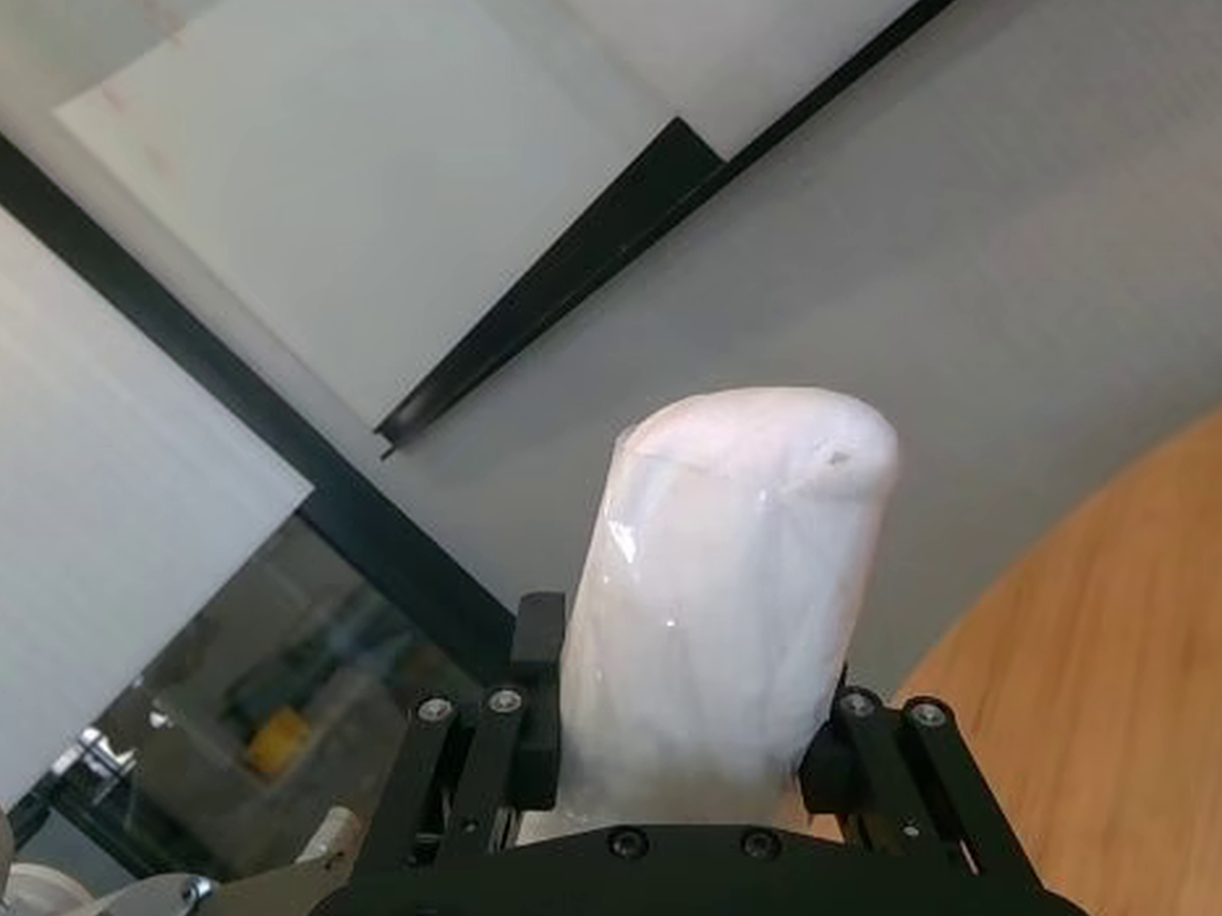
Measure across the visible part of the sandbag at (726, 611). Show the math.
Real size: about 3.7 cm
Edge pixels: (582, 573), (850, 645)
Size in the image = sqrt((850 - 582)^2 + (645 - 573)^2) = 278 px
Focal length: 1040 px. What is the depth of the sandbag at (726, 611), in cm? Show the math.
Depth = focal length * real size / size in the image = 1040 * 3.7 / 278 = 13.8 cm
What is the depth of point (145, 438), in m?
2.138
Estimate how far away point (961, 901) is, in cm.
9.7
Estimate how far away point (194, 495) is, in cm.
215.5
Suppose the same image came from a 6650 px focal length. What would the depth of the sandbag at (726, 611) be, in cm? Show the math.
Depth = focal length * real size / size in the image = 6650 * 3.7 / 278 = 88.5 cm
